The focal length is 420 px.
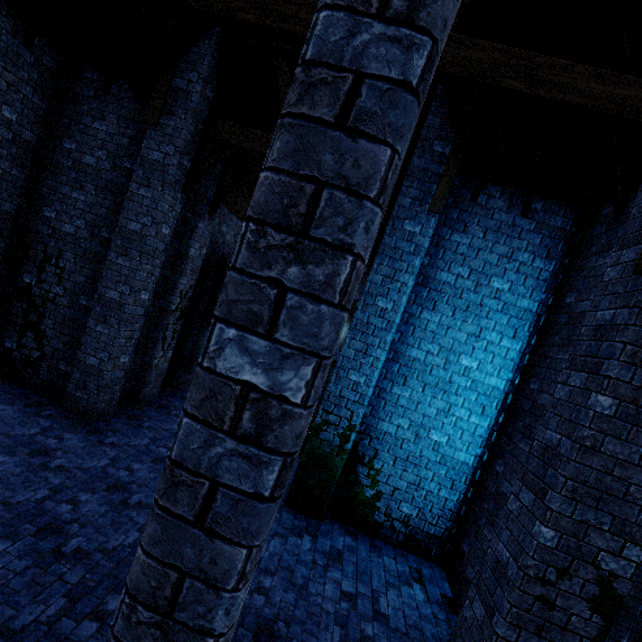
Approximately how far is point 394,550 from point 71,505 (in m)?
5.89

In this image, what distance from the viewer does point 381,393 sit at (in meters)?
8.25

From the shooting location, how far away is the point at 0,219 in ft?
28.0

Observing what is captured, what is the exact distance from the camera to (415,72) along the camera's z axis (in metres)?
1.60

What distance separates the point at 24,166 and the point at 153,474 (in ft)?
23.4

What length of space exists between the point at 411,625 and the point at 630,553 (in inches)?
123

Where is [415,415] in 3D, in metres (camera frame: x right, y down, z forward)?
(1.81, 1.86, 8.18)

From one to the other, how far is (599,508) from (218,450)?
4716mm

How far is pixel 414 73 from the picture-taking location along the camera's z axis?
5.24 feet

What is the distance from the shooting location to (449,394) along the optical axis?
8147 millimetres

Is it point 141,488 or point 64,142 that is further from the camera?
point 64,142

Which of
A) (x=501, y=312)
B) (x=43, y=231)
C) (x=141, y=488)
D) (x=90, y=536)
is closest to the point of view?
(x=90, y=536)

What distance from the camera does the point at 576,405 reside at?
16.3 ft

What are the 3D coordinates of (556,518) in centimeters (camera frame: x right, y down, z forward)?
(253, 215, 460)

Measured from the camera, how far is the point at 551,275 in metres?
8.08

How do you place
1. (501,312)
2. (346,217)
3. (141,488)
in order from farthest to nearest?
(501,312)
(141,488)
(346,217)

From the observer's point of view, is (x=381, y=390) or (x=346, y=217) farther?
(x=381, y=390)

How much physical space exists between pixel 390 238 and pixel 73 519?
6887mm

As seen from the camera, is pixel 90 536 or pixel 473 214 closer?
pixel 90 536

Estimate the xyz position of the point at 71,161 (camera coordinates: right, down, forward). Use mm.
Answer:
(-5495, -3490, 8974)

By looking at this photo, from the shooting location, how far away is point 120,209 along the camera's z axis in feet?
29.0

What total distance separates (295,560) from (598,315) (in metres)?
5.48

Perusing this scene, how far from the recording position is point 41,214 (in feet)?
29.5
